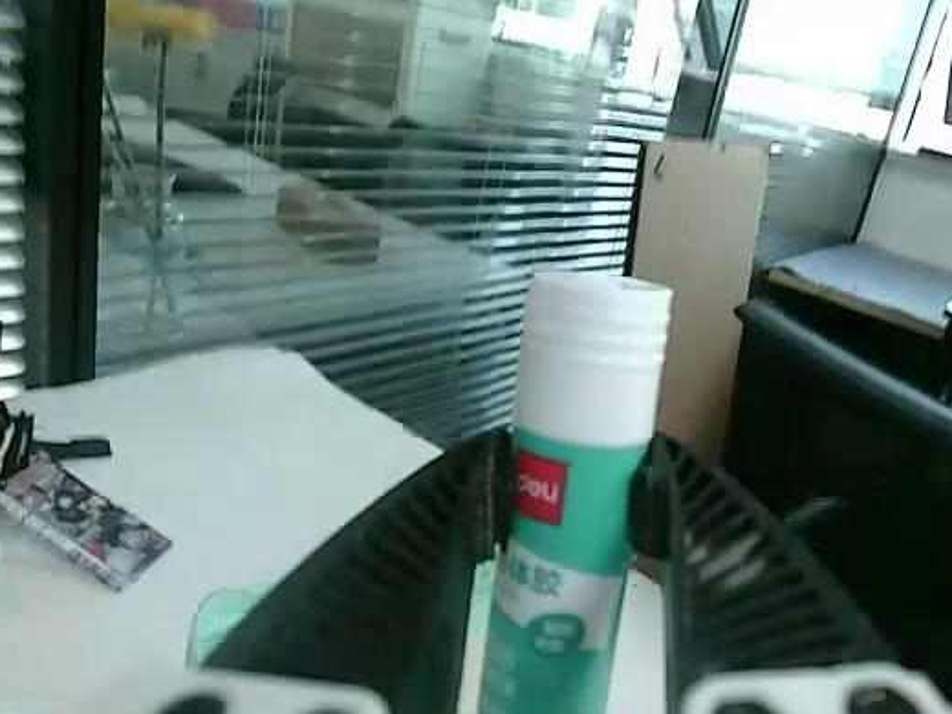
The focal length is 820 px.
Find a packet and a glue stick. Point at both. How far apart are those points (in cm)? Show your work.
Packet: pixel (83, 513), depth ~ 49.4 cm
Glue stick: pixel (579, 484), depth ~ 12.6 cm
Difference across the image ~ 31.7 cm
Depth difference = 49.4 - 12.6 = 36.8 cm
Total distance = sqrt(difference across the image**2 + depth difference**2) = sqrt(31.7**2 + 36.8**2) = 48.6 cm
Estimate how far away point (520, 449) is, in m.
0.129
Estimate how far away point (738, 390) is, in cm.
150.0
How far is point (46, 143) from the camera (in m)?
0.597
